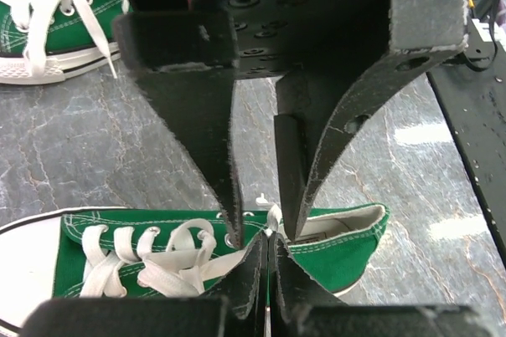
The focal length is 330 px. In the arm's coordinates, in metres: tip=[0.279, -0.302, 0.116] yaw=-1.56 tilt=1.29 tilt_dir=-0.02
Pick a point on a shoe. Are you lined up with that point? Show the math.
Shoe: pixel (73, 44)
Where the gripper would land, going straight down: (257, 281)
Gap right in the image ≈ -0.159 m
Gap up in the image ≈ 0.185 m
Image right, in the arm's axes = (cos(yaw), sin(yaw)) = (cos(-1.56), sin(-1.56)) = (0.011, -1.000)
Image up, in the arm's axes = (-sin(yaw), cos(yaw)) = (1.000, 0.011)
Move = gap right × image right + gap up × image up = -0.159 × (0.011, -1.000) + 0.185 × (1.000, 0.011) = (0.183, 0.161) m
Target = tip + move = (0.279, -0.302) + (0.183, 0.161) = (0.462, -0.141) m
Length of the move = √(0.183² + 0.161²) = 0.244 m
Lined up (within 0.02 m)? 0.244 ≥ 0.02, so no
